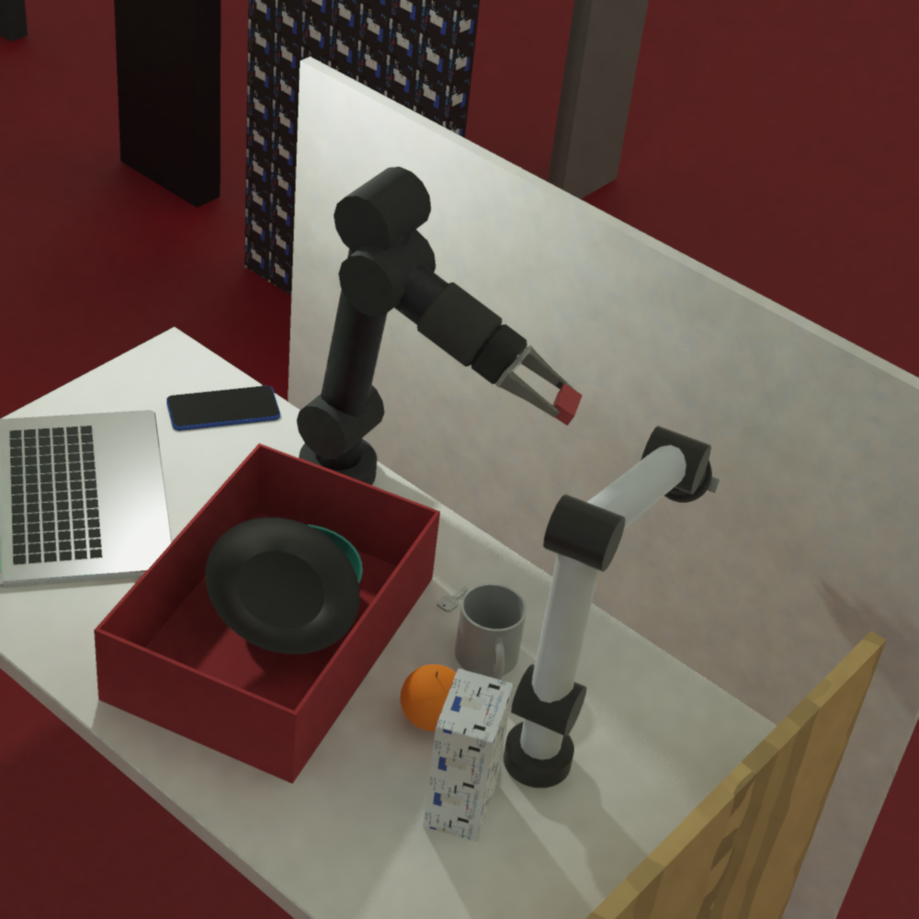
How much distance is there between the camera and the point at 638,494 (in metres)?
1.84

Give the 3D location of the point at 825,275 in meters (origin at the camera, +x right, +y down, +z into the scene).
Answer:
(0.940, -0.473, 4.366)

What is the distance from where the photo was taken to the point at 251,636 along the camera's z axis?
199.5 centimetres

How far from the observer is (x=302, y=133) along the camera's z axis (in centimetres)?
257.9

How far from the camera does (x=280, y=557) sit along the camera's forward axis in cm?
208.7

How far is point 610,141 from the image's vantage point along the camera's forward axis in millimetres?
4494

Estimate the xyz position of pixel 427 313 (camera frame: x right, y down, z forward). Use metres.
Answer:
(-0.038, -0.173, 2.017)

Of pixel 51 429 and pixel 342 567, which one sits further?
pixel 51 429

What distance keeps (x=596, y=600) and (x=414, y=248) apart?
2.611ft

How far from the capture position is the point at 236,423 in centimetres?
240.7

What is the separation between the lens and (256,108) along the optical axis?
383.9 centimetres

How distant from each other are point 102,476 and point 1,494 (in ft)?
0.44

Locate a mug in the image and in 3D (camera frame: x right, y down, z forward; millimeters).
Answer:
[485,642], at (32, 221, 2054)

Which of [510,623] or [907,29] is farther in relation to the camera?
[907,29]

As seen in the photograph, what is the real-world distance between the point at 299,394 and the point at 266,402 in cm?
45.7

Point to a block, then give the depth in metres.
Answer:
(567, 403), 2.025 metres

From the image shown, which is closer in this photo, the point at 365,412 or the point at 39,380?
the point at 365,412

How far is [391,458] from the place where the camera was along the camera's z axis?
2804 millimetres

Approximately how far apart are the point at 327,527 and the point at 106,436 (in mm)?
356
